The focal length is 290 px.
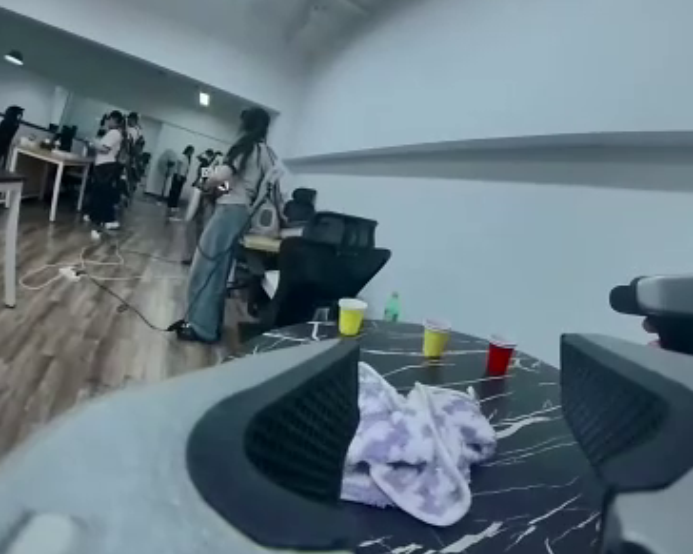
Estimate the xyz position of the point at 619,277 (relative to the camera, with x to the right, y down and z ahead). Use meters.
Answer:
(0.889, 0.059, 0.689)

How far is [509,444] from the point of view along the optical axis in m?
0.40

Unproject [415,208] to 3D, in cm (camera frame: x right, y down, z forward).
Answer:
(39.9, -40.2, 164.7)

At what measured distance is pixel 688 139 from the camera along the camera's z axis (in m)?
0.39

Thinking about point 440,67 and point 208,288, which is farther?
point 208,288

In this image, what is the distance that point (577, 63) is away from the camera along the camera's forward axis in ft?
2.13

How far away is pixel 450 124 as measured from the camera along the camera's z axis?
1.25m

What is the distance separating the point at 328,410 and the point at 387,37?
2709 millimetres

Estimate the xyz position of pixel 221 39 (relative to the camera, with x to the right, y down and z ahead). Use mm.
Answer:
(-1854, -2798, 2986)

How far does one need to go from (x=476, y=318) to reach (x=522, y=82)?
3.678 feet

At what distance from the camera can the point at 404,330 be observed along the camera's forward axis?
0.89 m

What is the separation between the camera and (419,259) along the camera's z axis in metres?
1.60

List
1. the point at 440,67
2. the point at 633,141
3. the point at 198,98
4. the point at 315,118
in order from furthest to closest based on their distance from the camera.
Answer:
the point at 198,98 > the point at 315,118 > the point at 440,67 > the point at 633,141

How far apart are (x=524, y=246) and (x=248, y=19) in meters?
4.25

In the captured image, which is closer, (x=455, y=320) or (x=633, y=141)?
(x=633, y=141)

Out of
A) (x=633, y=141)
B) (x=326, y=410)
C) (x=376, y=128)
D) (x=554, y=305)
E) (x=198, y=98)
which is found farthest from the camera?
(x=198, y=98)

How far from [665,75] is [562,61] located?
1.440 feet

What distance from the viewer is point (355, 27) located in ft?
8.17

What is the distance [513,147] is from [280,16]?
359.2 centimetres

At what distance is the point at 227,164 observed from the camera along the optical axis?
1761mm

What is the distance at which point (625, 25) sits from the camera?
1.448ft

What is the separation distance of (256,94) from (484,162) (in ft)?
11.59

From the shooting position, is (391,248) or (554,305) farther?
(391,248)
